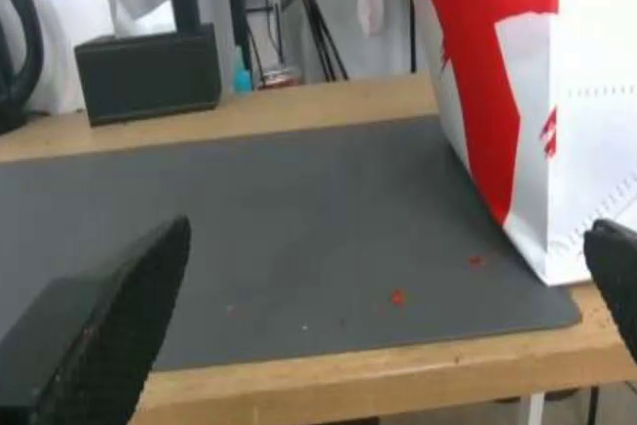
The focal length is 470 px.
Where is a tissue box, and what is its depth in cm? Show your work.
Pixel: (162, 73)
Opposite edges: (81, 83), (218, 64)
Span in pixels = √((218 − 81)² + (83 − 64)²) = 138 px
True span ≈ 21.0 cm
Distance from the camera = focal length × true span ÷ span in pixels = 470 × 21.0 ÷ 138 = 71.5 cm
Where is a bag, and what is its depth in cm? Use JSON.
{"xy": [617, 29], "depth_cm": 26.2}
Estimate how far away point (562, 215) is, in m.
0.288
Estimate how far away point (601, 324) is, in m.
0.265
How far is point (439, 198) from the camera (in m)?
0.423
